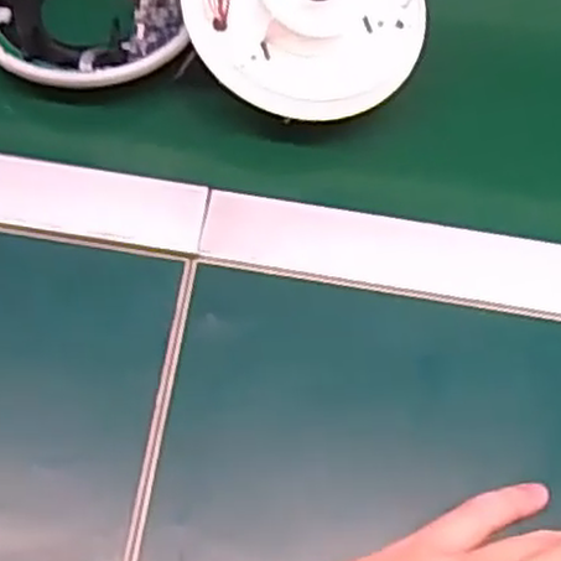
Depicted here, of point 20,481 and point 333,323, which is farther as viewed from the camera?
point 333,323

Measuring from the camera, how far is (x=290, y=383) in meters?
0.414

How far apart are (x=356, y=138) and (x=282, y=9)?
321mm

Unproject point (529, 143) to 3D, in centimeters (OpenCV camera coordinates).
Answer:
(20.5, -11.3, 74.8)

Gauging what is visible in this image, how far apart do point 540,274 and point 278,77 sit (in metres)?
0.162

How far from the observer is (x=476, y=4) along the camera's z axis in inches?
29.48

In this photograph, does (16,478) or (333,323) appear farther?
(333,323)

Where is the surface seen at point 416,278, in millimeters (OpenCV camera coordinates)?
(66, -1, 439)

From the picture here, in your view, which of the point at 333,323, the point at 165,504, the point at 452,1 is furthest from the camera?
the point at 452,1

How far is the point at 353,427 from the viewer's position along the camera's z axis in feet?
1.360

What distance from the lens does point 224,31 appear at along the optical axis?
17.65 inches

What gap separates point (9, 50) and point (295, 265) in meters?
0.187

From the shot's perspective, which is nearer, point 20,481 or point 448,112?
point 20,481

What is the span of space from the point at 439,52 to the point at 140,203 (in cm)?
40.1

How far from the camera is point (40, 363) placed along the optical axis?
0.406m

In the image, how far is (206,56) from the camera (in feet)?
1.459

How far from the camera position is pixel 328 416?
1.357 feet

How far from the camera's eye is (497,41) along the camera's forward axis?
746mm

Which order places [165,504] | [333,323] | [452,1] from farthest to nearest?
[452,1], [333,323], [165,504]

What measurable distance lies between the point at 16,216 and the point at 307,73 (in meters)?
0.162

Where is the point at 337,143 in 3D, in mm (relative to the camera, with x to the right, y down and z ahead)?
(48, -116, 761)

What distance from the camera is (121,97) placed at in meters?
0.482

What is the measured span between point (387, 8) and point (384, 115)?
29.2 cm
